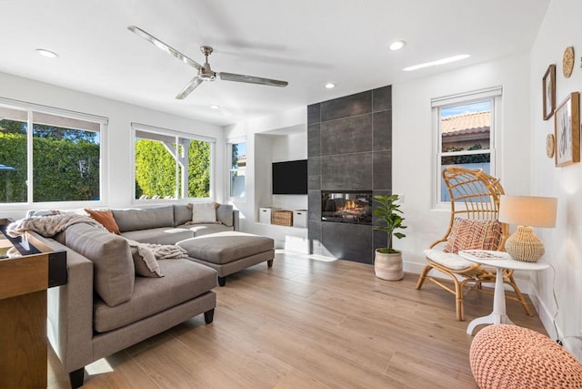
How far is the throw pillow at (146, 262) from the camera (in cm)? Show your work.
Opposite edges: (130, 246), (162, 276)
Real size ≈ 34.3 cm
Apparent size = sqrt((162 - 130)^2 + (276 - 246)^2) = 44 px
Focal length ≈ 260 px
Depth = focal length * real size / apparent size = 260 * 34.3 / 44 = 202.7 cm
